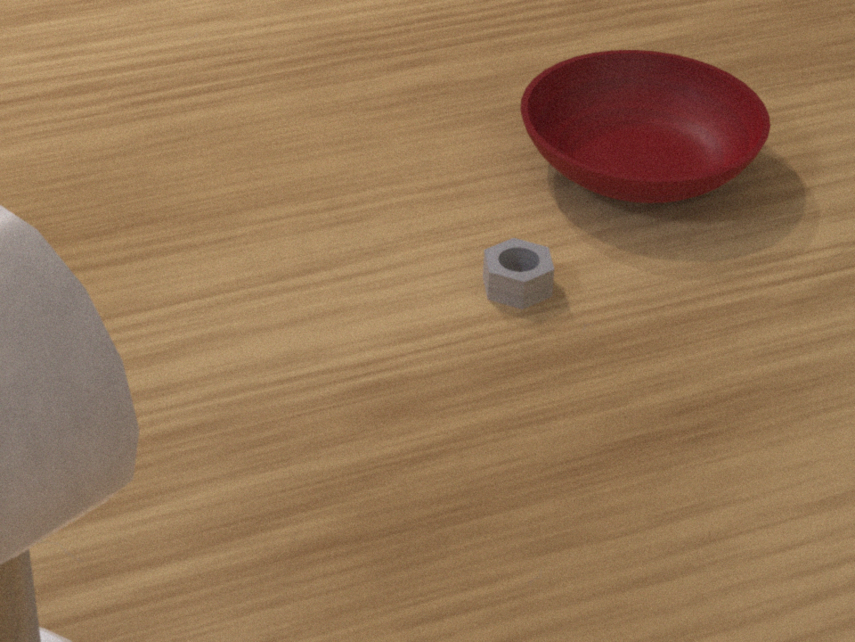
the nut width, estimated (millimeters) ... 27
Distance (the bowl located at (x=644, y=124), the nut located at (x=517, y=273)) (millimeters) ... 140
